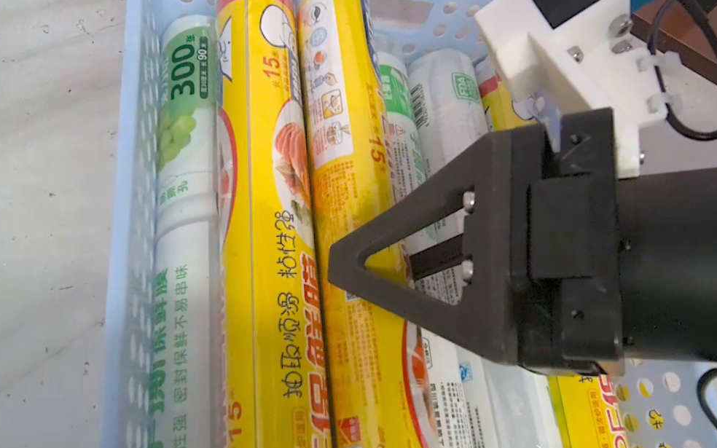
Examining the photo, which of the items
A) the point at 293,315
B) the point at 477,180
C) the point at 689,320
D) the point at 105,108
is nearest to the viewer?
the point at 689,320

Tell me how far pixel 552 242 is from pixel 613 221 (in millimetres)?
16

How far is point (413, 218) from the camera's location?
169 mm

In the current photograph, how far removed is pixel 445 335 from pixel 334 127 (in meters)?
0.111

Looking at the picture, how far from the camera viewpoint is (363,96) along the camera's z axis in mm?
234

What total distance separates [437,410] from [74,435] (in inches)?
6.52

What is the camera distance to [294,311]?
0.604 ft

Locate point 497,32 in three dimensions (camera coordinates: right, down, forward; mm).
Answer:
(53, -67, 194)

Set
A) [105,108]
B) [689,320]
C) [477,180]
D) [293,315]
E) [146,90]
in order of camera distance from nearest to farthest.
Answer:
[689,320], [477,180], [293,315], [146,90], [105,108]

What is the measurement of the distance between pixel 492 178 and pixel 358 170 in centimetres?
7.8

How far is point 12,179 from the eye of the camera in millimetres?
257

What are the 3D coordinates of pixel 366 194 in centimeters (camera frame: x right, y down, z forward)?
(0.3, -1.1, 21.3)

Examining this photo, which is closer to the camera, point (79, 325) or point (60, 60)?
point (79, 325)

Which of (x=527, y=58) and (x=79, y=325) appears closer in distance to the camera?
(x=527, y=58)

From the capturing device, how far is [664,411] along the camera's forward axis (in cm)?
23.6

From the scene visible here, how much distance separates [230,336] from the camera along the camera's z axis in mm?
184

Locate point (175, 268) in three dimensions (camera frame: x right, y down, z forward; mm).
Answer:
(-81, 19, 215)

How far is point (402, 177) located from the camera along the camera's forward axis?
0.864 ft

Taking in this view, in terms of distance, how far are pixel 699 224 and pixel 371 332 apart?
10.9cm

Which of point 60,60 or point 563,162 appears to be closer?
point 563,162

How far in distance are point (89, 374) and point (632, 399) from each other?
0.274 metres

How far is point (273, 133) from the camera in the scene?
0.705ft

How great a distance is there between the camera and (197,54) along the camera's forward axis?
26.2 centimetres
